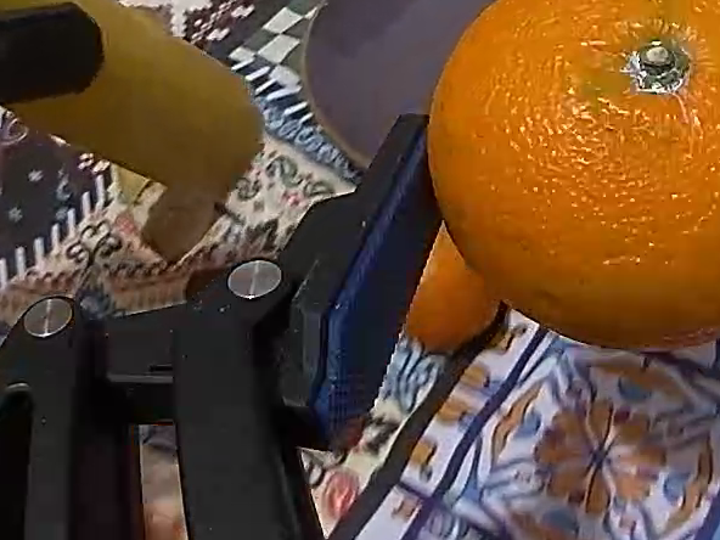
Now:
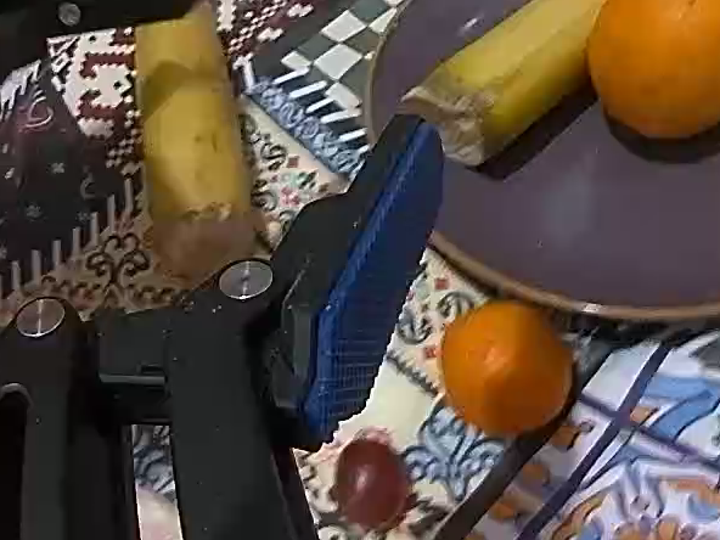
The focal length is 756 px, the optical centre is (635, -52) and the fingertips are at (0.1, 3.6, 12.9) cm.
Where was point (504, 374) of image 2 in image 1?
[441, 293]
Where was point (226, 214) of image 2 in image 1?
[189, 188]
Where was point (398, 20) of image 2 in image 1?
[326, 7]
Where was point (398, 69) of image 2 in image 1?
[328, 46]
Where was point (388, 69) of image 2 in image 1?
[319, 47]
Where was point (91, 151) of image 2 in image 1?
[65, 157]
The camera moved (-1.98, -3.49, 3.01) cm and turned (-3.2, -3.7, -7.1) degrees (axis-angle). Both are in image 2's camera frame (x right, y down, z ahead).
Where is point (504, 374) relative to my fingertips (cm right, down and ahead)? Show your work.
Same point in image 1: (441, 293)
Lens distortion: too large to triangulate
Estimated depth ≈ 16.0 cm
Right of the camera ≈ -3.2 cm
Down from the camera ≈ 10.3 cm
Offset = (right, down, depth) − fingertips = (-3.2, 10.3, 16.0) − (0.1, 3.6, 12.9) = (-3.3, 6.7, 3.1) cm
Would the fingertips close on that exact spot? no
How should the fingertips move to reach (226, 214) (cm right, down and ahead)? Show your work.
Same point in image 1: (189, 188)
Lens distortion: too large to triangulate
Estimated depth ≈ 20.0 cm
Right of the camera ≈ -12.7 cm
Down from the camera ≈ 8.3 cm
Offset = (right, down, depth) − fingertips = (-12.7, 8.3, 20.0) − (0.1, 3.6, 12.9) = (-12.8, 4.7, 7.1) cm
Would the fingertips close on that exact spot? no
